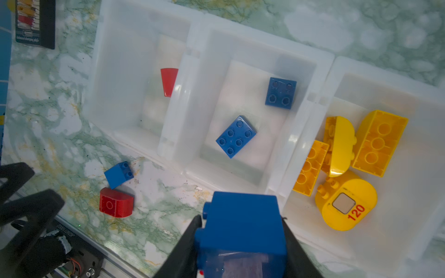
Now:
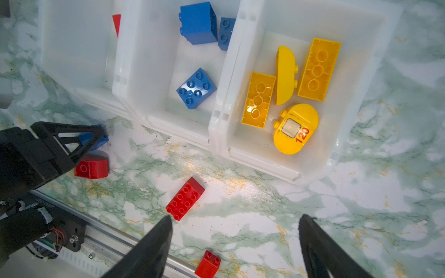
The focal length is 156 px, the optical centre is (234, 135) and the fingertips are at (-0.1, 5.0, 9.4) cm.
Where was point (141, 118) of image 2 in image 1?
[179, 173]
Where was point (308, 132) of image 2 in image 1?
[363, 210]
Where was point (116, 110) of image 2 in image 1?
[150, 156]
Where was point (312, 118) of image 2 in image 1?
[369, 196]
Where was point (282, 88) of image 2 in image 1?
[338, 161]
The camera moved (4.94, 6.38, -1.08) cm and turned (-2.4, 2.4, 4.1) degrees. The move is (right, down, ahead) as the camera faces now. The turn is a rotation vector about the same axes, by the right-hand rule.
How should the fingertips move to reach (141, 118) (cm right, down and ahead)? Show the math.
Match in image 1: (179, 173)
Lens distortion: small, but non-square pixels can throw off triangulation
Estimated depth ≈ 21.1 cm
Right of the camera ≈ -12.6 cm
Down from the camera ≈ -2.1 cm
From the fingertips = (right, down, depth) - fingertips = (-12.6, -2.1, 21.1) - (-0.1, 5.0, 9.4) = (-12.5, -7.1, 11.7) cm
Between the fingers? no
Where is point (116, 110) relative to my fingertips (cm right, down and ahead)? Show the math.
Match in image 1: (150, 156)
Lens distortion: small
Without the rotation = (150, 156) rotated by (2.4, -2.4, -4.1) degrees = (143, 156)
Disparity in y = 156 - 110 = 46 px
Pixels from centre = 156 - 135 = 21 px
Depth = (focal length * move down - pixels from centre * move ahead) / disparity = (156 * 6.38 - 21 * (-1.08)) / 46 = (995.28 - (-22.68)) / 46 = 1017.96 / 46 = 22.1 cm
Right of the camera ≈ -16.9 cm
Down from the camera ≈ -3.3 cm
From the fingertips = (right, down, depth) - fingertips = (-16.9, -3.3, 22.1) - (-0.1, 5.0, 9.4) = (-16.8, -8.3, 12.7) cm
Between the fingers? no
